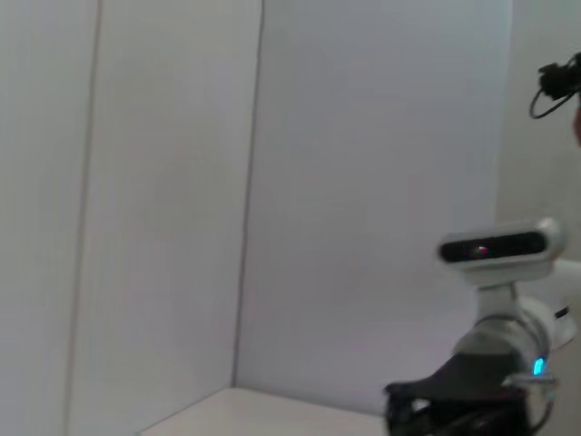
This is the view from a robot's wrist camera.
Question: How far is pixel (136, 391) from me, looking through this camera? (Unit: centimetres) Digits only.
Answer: 66.4

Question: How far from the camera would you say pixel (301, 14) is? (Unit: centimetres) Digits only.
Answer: 92.7

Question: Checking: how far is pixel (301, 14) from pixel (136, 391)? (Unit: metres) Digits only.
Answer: 0.640

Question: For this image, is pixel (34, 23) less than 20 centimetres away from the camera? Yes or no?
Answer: no

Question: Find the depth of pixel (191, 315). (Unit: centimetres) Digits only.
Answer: 77.4

